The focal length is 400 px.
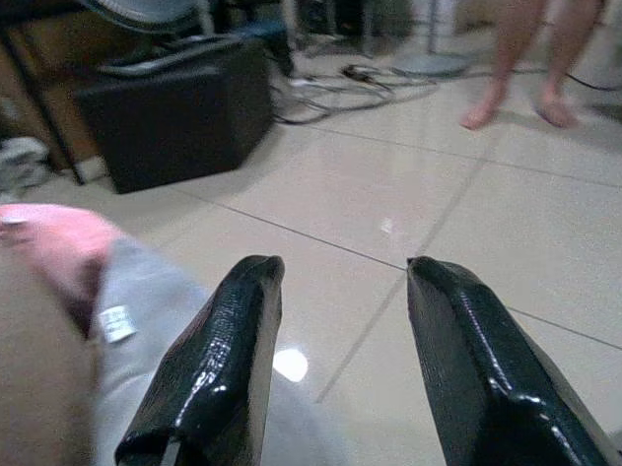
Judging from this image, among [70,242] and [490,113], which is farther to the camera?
[490,113]

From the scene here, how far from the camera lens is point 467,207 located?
94.5 centimetres

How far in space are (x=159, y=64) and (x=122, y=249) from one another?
772 millimetres

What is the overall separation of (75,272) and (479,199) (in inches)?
34.00

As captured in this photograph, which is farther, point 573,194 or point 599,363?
point 573,194

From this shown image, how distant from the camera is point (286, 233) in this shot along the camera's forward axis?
0.923 meters

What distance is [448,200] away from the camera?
97.1cm

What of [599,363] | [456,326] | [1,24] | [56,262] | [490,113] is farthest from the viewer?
[490,113]

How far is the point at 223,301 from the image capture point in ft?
0.231

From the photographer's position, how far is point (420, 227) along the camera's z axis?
0.907m

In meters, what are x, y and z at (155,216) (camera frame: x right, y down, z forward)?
(-0.393, -0.042, 1.014)

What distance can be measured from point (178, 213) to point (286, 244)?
310mm

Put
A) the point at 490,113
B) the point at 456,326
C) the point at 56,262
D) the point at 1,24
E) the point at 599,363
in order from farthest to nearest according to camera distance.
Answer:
the point at 490,113, the point at 1,24, the point at 599,363, the point at 56,262, the point at 456,326

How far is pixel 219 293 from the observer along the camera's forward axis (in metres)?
0.074

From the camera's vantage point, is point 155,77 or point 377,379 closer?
point 377,379

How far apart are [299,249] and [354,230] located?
5.41 inches

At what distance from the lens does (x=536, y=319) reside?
701 mm

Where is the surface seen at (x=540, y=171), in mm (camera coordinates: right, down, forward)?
(595, -158, 1030)

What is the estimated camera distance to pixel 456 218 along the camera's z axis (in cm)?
91.9

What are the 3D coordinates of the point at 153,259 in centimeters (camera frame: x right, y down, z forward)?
(-14.3, 2.4, 36.5)

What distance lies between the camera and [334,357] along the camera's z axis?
677 millimetres

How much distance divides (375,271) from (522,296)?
0.278 m

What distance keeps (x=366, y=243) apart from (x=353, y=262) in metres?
0.064
